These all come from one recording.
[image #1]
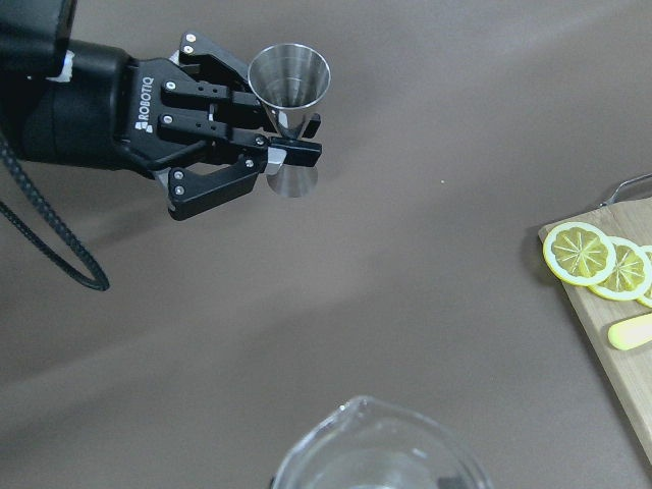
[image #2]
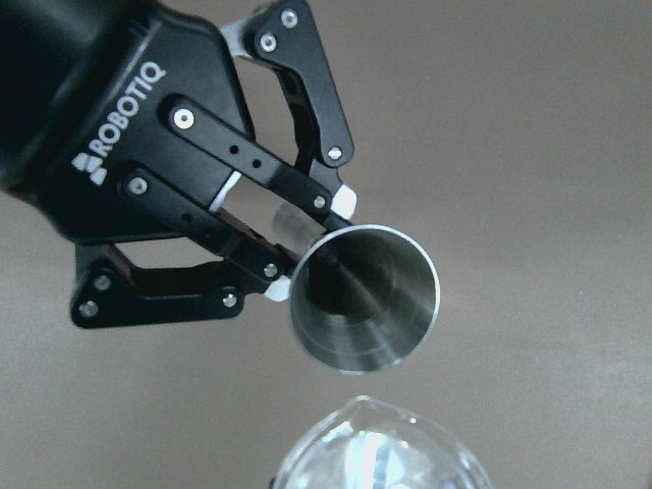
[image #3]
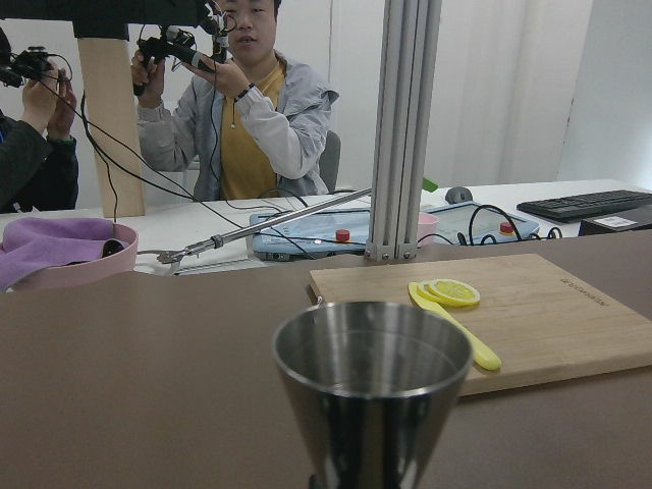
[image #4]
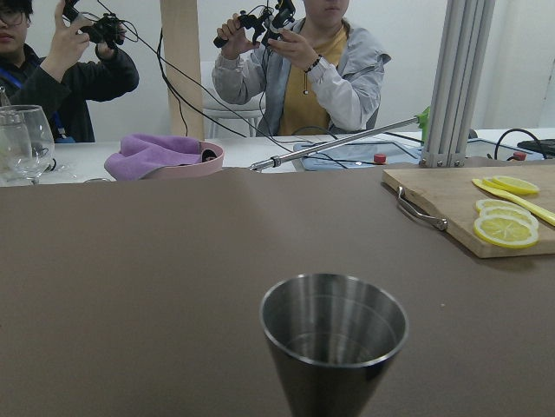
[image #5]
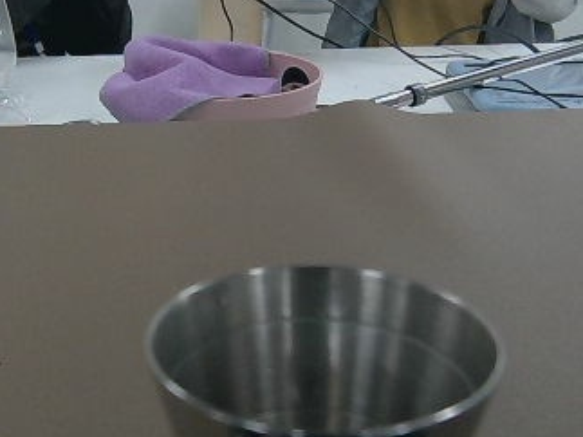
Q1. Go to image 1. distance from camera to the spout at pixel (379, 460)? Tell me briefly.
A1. Roughly 381 mm from the viewpoint.

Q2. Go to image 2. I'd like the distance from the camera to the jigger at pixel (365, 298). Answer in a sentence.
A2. I'd estimate 174 mm.

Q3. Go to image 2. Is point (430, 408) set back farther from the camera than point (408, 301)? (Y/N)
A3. Y

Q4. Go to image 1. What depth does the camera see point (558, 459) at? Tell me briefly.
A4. 379 mm or so.

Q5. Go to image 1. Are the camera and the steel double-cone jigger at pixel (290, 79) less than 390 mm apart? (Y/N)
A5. Y

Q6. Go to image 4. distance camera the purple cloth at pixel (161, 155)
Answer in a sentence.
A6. It's about 716 mm away.

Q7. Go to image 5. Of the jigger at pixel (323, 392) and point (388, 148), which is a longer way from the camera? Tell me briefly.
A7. Looks like point (388, 148).

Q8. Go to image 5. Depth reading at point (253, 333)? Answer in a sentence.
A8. Point (253, 333) sits about 200 mm away.

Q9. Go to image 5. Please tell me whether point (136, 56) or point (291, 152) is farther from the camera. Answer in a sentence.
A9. That would be point (136, 56).

